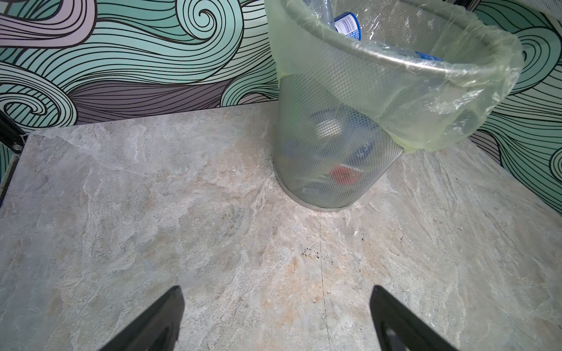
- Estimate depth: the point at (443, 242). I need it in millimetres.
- Its depth is about 397 mm.
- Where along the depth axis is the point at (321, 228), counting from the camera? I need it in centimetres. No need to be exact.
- Roughly 38 cm from the viewpoint.
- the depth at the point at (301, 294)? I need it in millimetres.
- The depth is 311 mm.
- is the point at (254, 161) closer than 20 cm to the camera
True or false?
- false
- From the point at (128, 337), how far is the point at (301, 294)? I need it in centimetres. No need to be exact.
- Roughly 29 cm.
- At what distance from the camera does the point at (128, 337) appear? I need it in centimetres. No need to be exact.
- Estimated at 6 cm.
